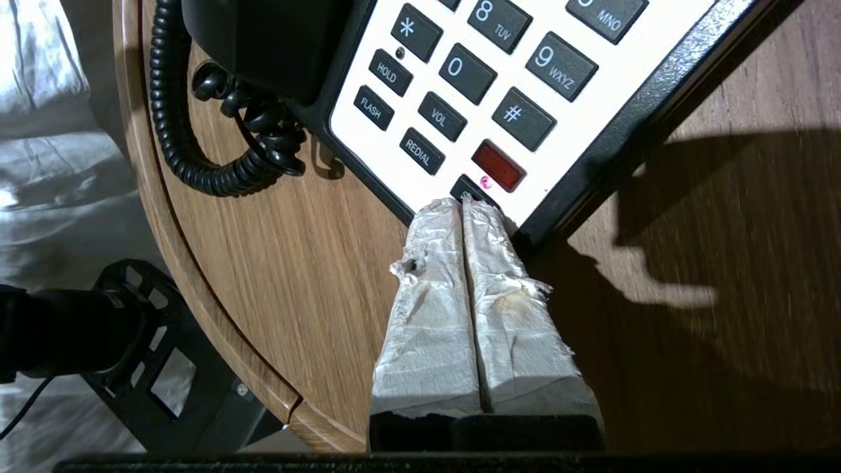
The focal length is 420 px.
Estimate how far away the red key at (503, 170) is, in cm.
11.9
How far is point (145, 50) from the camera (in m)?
0.236
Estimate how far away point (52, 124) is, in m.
0.401
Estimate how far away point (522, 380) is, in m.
0.076
